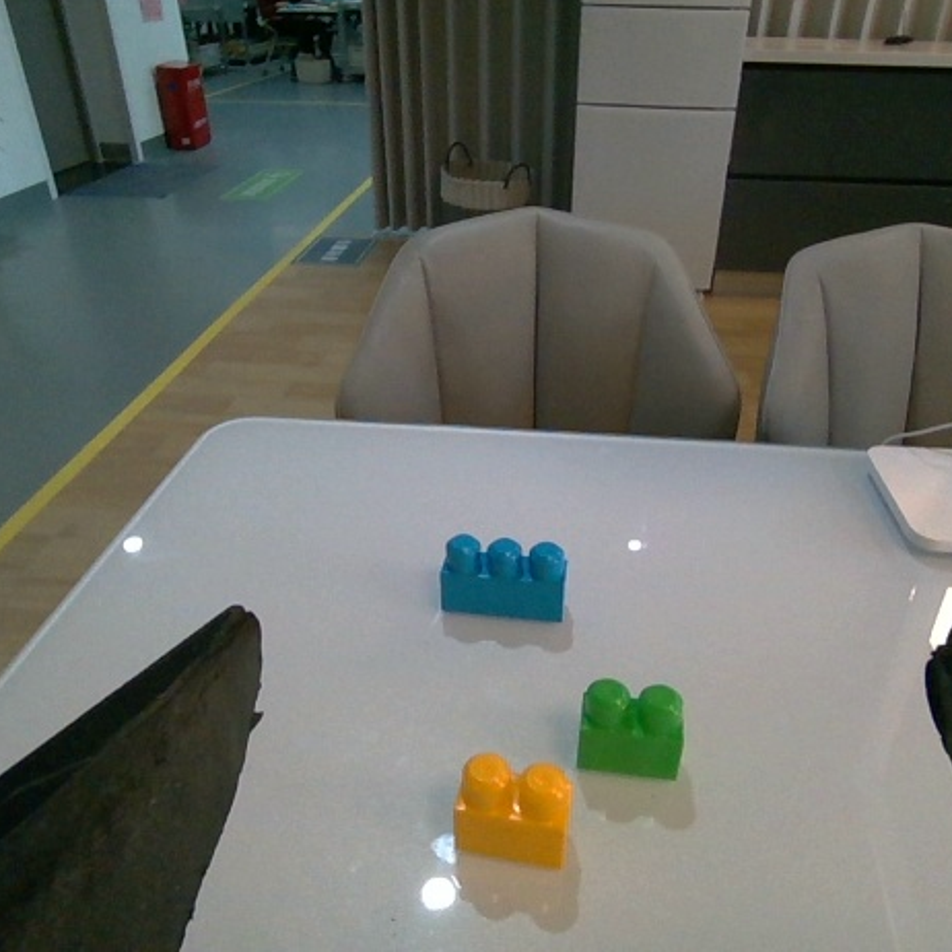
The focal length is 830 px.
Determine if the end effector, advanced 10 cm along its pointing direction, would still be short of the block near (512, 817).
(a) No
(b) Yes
b
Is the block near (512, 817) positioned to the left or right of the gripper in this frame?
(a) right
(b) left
b
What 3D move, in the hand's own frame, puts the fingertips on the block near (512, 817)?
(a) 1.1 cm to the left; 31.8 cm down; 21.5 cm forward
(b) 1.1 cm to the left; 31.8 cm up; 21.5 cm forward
a
